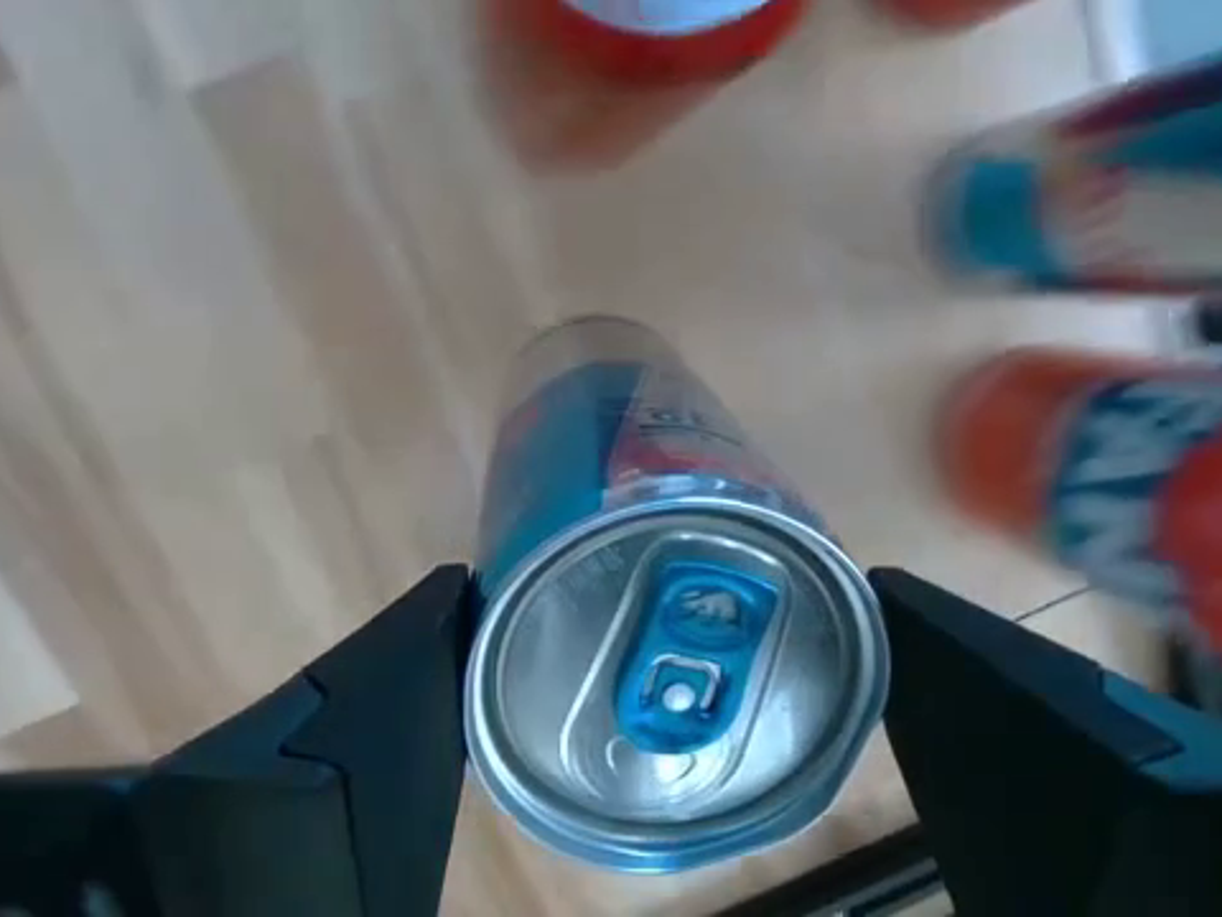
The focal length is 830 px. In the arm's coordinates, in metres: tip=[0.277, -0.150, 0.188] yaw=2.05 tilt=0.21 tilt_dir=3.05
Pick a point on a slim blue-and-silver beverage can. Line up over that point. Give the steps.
Slim blue-and-silver beverage can: at (660, 612)
Where the gripper would land: (692, 602)
Gap right in the picture ~ -0.006 m
Gap up in the picture ~ 0.003 m
Picture right, in the arm's axes = (cos(yaw), sin(yaw)) = (cos(2.05), sin(2.05)) = (-0.461, 0.887)
Picture up, in the arm's axes = (-sin(yaw), cos(yaw)) = (-0.887, -0.461)
Move = gap right * picture right + gap up * picture up = -0.006 * (-0.461, 0.887) + 0.003 * (-0.887, -0.461) = (0.000, -0.007) m
Goal = tip + move = (0.277, -0.150) + (0.000, -0.007) = (0.277, -0.157) m
Length of the move = sqrt(0.000**2 + (-0.007)**2) = 0.007 m
Already lined up (within 0.02 m)? 0.007 < 0.02, so yes
